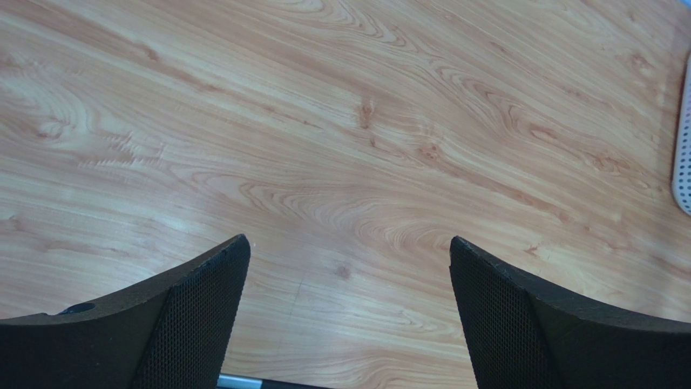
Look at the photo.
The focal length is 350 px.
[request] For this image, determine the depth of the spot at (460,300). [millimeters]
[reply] It's roughly 132 millimeters from the lens.
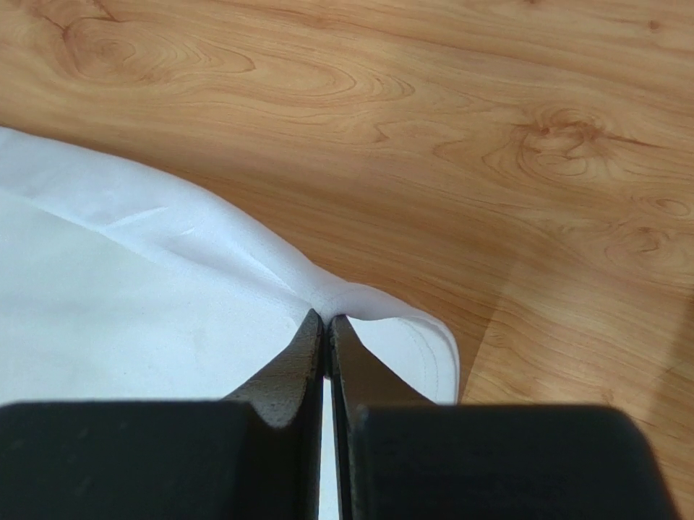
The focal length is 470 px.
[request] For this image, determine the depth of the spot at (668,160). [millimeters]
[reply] It's roughly 207 millimeters from the lens.
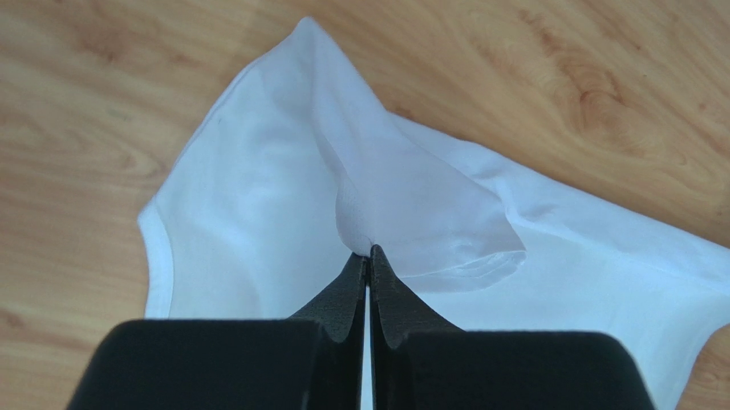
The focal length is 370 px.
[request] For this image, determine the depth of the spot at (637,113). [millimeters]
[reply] It's roughly 323 millimeters from the lens.
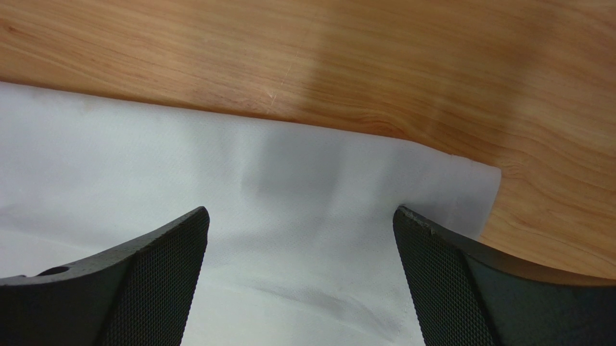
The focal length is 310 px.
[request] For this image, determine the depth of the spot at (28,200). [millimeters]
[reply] It's roughly 230 millimeters from the lens.
